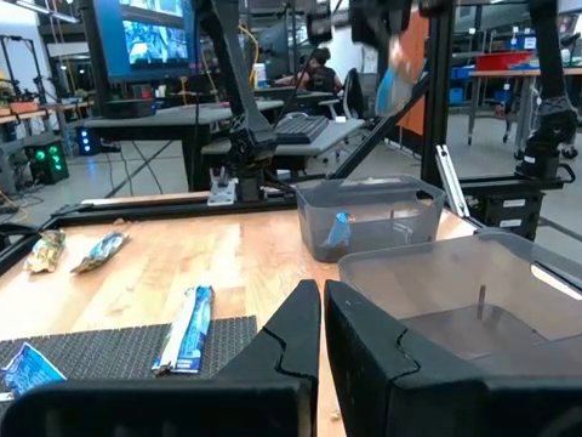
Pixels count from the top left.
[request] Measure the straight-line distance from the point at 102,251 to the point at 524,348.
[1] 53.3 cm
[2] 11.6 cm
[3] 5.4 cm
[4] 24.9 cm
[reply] 1
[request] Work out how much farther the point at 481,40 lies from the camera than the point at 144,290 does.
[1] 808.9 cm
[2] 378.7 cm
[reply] 2
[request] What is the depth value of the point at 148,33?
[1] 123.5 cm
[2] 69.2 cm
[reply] 1
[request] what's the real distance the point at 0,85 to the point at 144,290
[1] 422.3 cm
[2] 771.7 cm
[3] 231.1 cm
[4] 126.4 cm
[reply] 1
